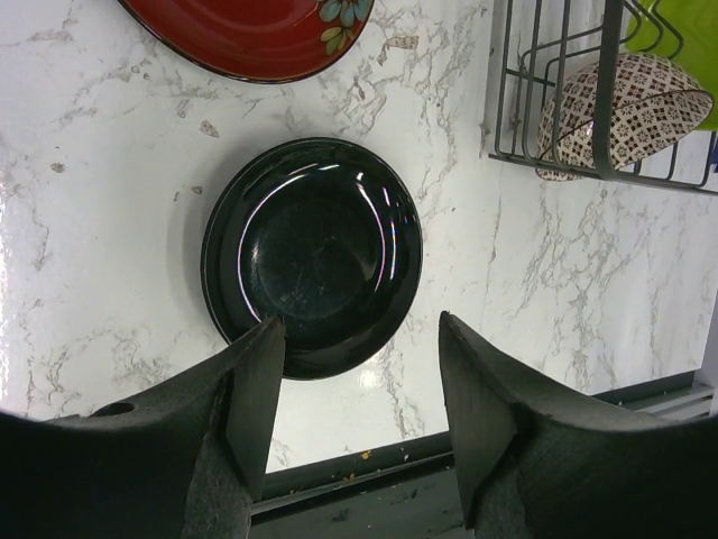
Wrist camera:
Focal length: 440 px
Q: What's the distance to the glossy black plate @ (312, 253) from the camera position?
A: Roughly 0.28 meters from the viewpoint.
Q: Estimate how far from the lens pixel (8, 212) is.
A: Pixel (8, 212) sits about 0.20 meters away.
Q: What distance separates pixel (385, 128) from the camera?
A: Roughly 0.30 meters from the viewpoint.
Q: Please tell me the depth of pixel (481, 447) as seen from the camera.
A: That's 0.09 meters.
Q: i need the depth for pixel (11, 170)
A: About 0.20 meters.
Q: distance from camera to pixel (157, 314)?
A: Estimated at 0.24 meters.
